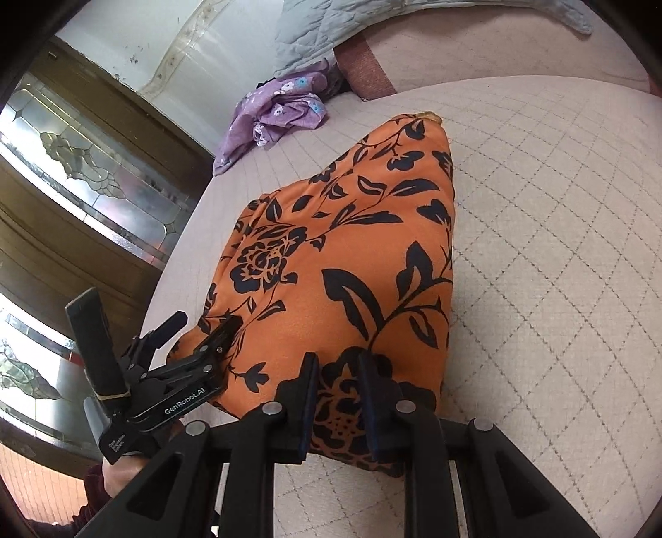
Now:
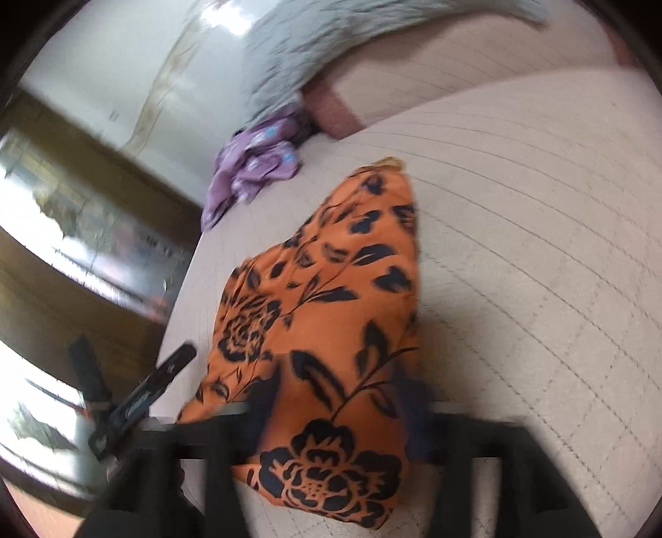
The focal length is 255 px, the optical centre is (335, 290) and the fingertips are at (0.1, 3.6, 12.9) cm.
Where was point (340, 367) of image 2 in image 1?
[380, 286]
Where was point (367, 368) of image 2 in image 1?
[410, 288]
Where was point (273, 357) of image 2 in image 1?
[298, 279]
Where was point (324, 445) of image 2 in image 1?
[359, 375]
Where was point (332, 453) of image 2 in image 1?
[367, 384]
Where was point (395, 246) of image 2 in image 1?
[437, 183]
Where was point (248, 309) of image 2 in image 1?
[266, 238]
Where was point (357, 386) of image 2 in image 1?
[398, 307]
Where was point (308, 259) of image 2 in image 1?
[340, 191]
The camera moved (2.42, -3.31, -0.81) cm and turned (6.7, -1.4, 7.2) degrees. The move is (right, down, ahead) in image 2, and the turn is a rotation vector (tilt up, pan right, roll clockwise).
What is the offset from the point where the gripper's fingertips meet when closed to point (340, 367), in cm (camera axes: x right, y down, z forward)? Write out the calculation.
Same point in image 1: (380, 286)
Lens distortion: small
Without the rotation = (380, 286) rotated by (-6.7, 1.4, -7.2) degrees = (388, 310)
Disparity in y = 310 - 367 = -57 px
Pixels from centre = 310 - 290 = 20 px
Depth = (focal length * move down - pixels from centre * move ahead) / disparity = (255 * (-3.31) - 20 * (-0.81)) / (-57) = (-844.05 - (-16.2)) / (-57) = -827.85 / (-57) = 14.5 cm
Right of the camera = (x - centre x) * depth / focal length = (340 - 335) * 14.5 / 255 = 0.3 cm
Down from the camera = (y - centre y) * depth / focal length = (367 - 290) * 14.5 / 255 = 4.4 cm
From the fingertips = (right, down, depth) - fingertips = (0.3, 4.4, 14.5) - (0.1, 3.6, 12.9) = (0.2, 0.8, 1.6) cm
Is that point where the fingertips would close? maybe
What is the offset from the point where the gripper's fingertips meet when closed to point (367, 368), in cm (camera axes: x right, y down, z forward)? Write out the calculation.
Same point in image 1: (410, 288)
Lens distortion: small
Without the rotation = (410, 288) rotated by (-6.7, 1.4, -7.2) degrees = (418, 308)
Disparity in y = 308 - 368 = -60 px
Pixels from centre = 308 - 290 = 18 px
Depth = (focal length * move down - pixels from centre * move ahead) / disparity = (255 * (-3.31) - 18 * (-0.81)) / (-60) = (-844.05 - (-14.58)) / (-60) = -829.47 / (-60) = 13.8 cm
Right of the camera = (x - centre x) * depth / focal length = (367 - 335) * 13.8 / 255 = 1.7 cm
Down from the camera = (y - centre y) * depth / focal length = (368 - 290) * 13.8 / 255 = 4.2 cm
From the fingertips = (right, down, depth) - fingertips = (1.7, 4.2, 13.8) - (0.1, 3.6, 12.9) = (1.6, 0.6, 0.9) cm
Is that point where the fingertips would close? maybe
